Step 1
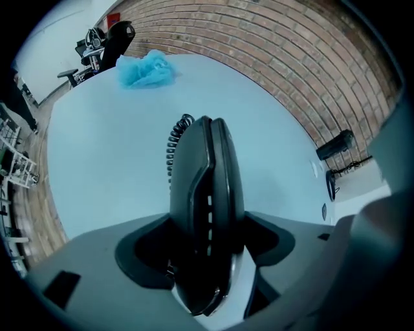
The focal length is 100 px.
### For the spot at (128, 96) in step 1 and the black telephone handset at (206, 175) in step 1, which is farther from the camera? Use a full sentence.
Out of the spot at (128, 96) in step 1 and the black telephone handset at (206, 175) in step 1, the one further from the camera is the spot at (128, 96) in step 1.

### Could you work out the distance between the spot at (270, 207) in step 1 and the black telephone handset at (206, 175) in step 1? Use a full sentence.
Taking depth into account, the spot at (270, 207) in step 1 and the black telephone handset at (206, 175) in step 1 are 137 millimetres apart.

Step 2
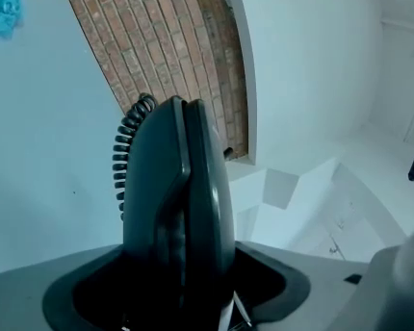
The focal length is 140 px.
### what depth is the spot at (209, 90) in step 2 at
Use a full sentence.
The camera sees the spot at (209, 90) in step 2 at a depth of 726 millimetres.

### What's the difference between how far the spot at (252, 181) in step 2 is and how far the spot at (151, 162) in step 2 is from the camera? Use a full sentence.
The depth of the spot at (252, 181) in step 2 exceeds that of the spot at (151, 162) in step 2 by 901 millimetres.

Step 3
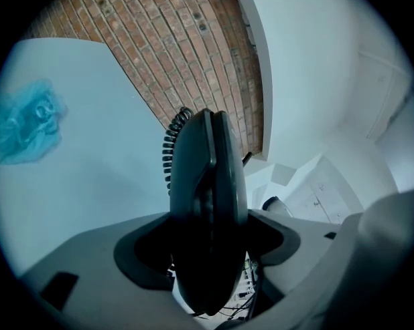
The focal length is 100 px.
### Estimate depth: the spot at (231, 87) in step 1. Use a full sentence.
The spot at (231, 87) in step 1 appears at a camera distance of 272 millimetres.

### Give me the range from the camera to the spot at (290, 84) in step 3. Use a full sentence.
The camera is separated from the spot at (290, 84) in step 3 by 373 millimetres.

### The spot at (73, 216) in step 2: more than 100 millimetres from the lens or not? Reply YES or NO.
YES.

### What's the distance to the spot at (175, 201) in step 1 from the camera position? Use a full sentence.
Looking through the camera, the spot at (175, 201) in step 1 is about 90 millimetres away.

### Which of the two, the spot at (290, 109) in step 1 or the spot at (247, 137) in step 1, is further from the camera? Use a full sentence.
For the spot at (290, 109) in step 1 versus the spot at (247, 137) in step 1, the deeper object is the spot at (290, 109) in step 1.

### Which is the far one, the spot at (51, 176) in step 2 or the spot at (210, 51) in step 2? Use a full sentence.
Seen from the camera, of the spot at (51, 176) in step 2 and the spot at (210, 51) in step 2 the further one is the spot at (210, 51) in step 2.

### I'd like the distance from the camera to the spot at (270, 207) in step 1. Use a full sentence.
Along the camera's viewing axis, the spot at (270, 207) in step 1 is 138 millimetres out.

